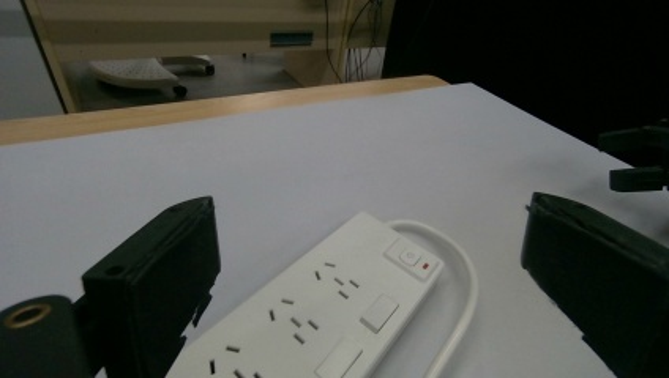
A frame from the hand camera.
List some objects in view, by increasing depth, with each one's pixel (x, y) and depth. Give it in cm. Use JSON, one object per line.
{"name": "white power strip", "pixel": [336, 311], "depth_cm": 22.7}
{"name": "white chair base", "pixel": [144, 73], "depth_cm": 162.9}

